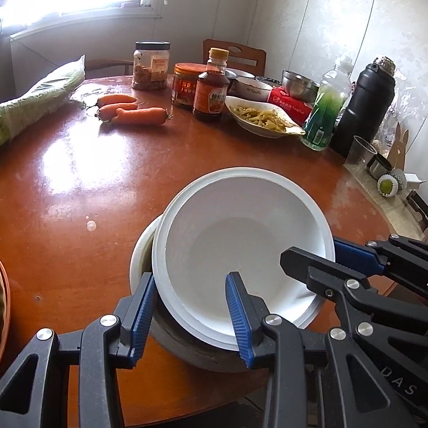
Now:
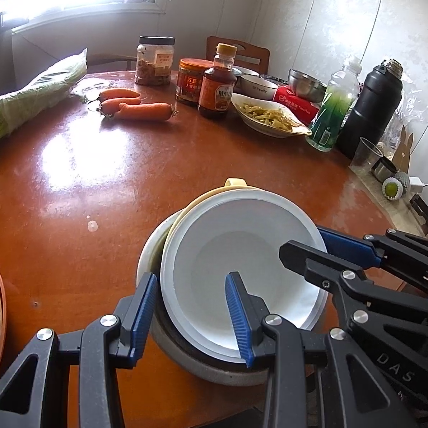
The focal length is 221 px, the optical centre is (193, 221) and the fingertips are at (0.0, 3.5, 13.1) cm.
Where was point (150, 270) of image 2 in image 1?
[145, 267]
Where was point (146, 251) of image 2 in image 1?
[139, 246]
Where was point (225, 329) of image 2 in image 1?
[223, 316]
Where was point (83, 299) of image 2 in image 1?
[81, 293]
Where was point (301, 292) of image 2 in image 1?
[297, 286]
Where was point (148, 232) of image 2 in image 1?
[142, 231]
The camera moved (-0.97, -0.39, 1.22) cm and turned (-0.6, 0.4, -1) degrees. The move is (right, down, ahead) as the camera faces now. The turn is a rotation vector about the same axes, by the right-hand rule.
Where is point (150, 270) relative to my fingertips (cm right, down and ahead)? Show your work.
Match in image 1: (145, 267)
Lens distortion: too large to triangulate
Depth ~ 13.5 cm
Right of the camera = (x - centre x) * depth / focal length = (150 - 193) * 13.5 / 221 = -2.6 cm
Down from the camera = (y - centre y) * depth / focal length = (270 - 221) * 13.5 / 221 = 3.0 cm
Offset = (right, down, depth) - fingertips = (-2.6, 3.0, 13.5) - (0.0, 3.5, 13.1) = (-2.6, -0.5, 0.4) cm
Between the fingers? maybe
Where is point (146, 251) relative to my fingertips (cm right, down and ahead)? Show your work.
Match in image 1: (139, 246)
Lens distortion: small
With the camera's turn undone = (139, 246) rotated by (0.6, -0.4, 1) degrees = (137, 243)
Disparity in x = 137 - 146 = -9 px, too small to triangulate
Depth ~ 14.2 cm
Right of the camera = (x - centre x) * depth / focal length = (146 - 193) * 14.2 / 221 = -3.0 cm
Down from the camera = (y - centre y) * depth / focal length = (251 - 221) * 14.2 / 221 = 1.9 cm
Offset = (right, down, depth) - fingertips = (-3.0, 1.9, 14.2) - (0.0, 3.5, 13.1) = (-3.0, -1.6, 1.1) cm
Between the fingers? no
